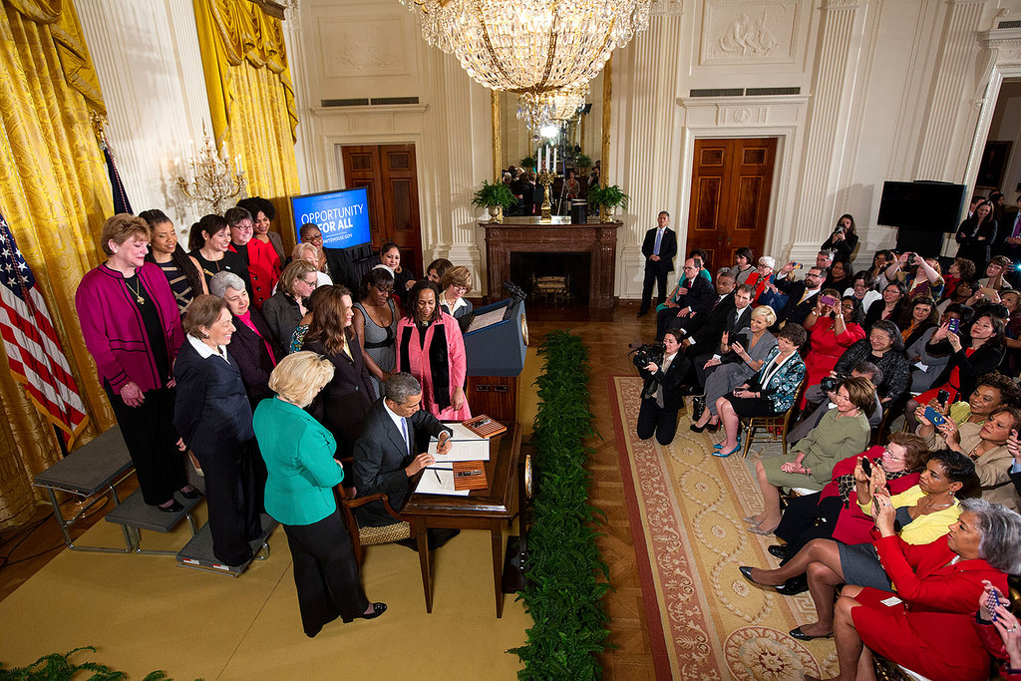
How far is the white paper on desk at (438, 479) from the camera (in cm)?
292.4
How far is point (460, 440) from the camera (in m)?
3.16
